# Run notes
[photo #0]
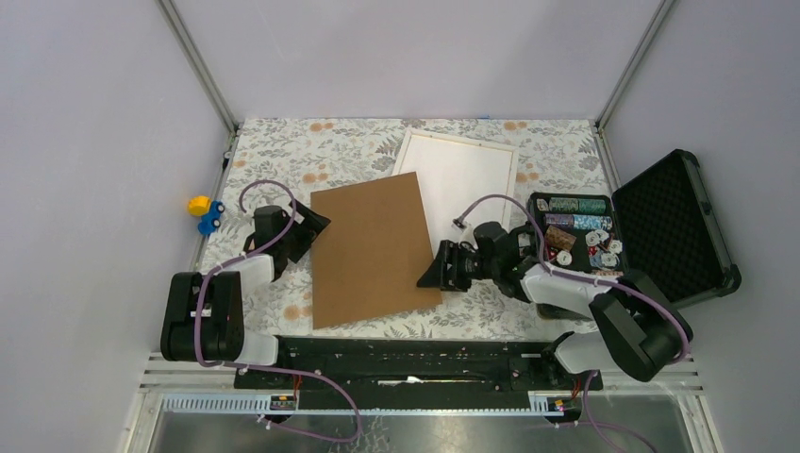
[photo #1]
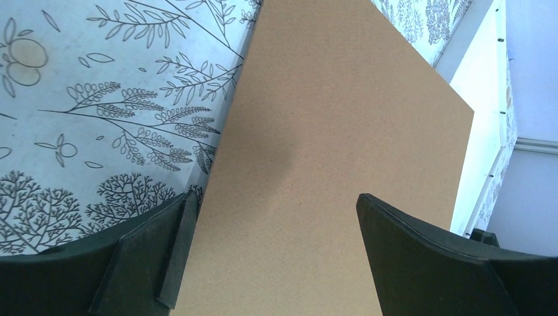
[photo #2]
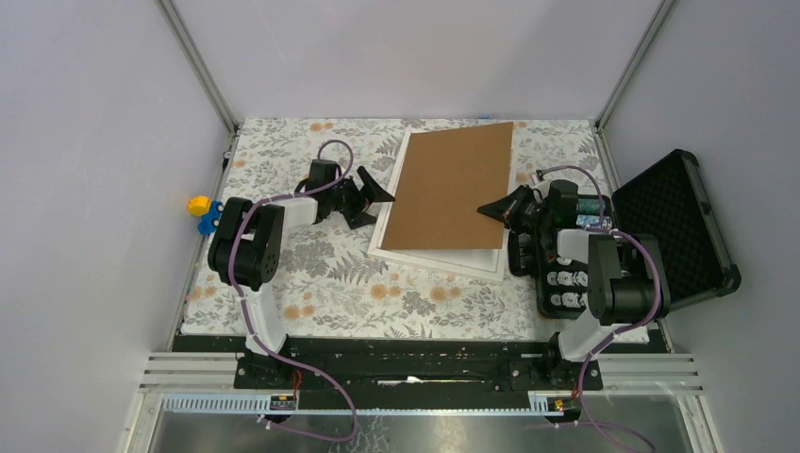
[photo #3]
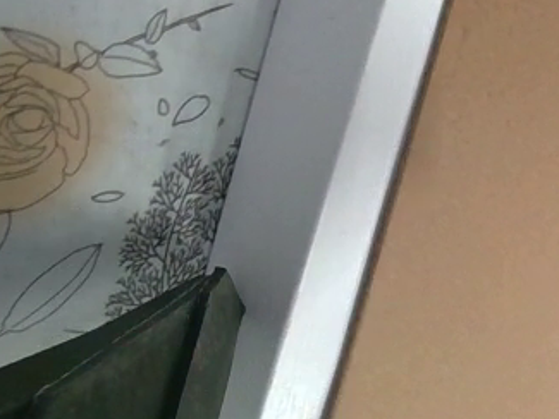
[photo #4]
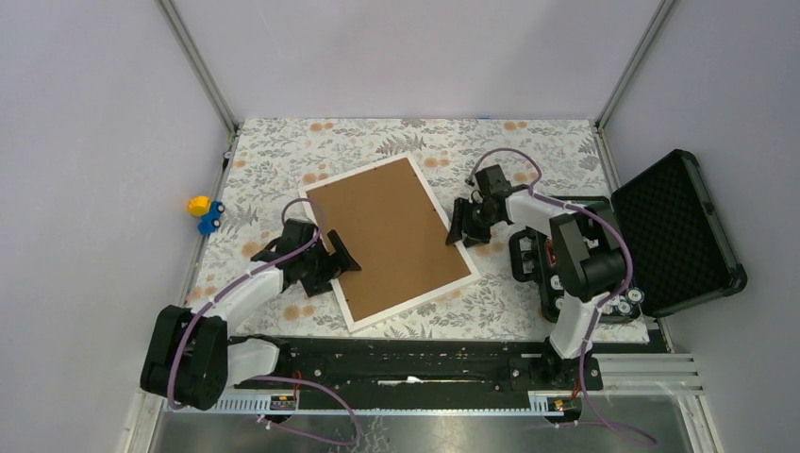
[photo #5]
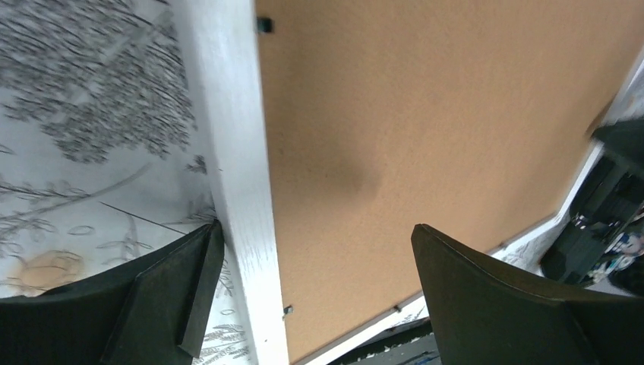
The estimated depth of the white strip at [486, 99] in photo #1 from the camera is 0.440 meters.
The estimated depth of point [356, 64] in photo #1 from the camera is 0.210 meters.
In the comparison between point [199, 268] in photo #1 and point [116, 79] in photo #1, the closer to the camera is point [116, 79] in photo #1.
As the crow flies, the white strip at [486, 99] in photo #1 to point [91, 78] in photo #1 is 0.521 meters.
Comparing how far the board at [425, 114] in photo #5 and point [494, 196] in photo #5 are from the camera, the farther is point [494, 196] in photo #5.
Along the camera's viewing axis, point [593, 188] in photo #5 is 0.401 meters out.
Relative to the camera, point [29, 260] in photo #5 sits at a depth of 0.117 meters.
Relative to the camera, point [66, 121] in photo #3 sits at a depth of 0.132 meters.
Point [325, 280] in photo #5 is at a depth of 0.206 meters.
